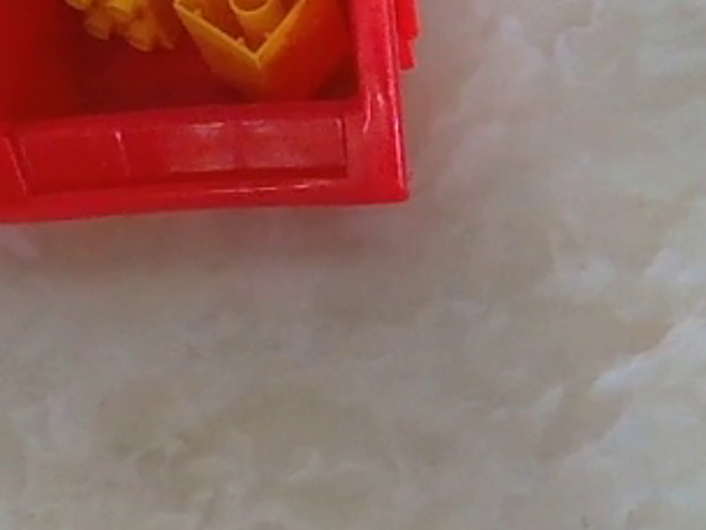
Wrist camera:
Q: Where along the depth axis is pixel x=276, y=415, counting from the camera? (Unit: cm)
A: 26.0
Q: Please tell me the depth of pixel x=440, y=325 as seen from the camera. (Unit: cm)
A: 26.1
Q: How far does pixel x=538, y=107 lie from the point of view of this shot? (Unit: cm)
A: 27.8
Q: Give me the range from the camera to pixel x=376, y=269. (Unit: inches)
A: 10.6
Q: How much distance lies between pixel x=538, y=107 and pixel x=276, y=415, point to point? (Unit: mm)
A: 121
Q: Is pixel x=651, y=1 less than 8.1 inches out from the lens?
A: No
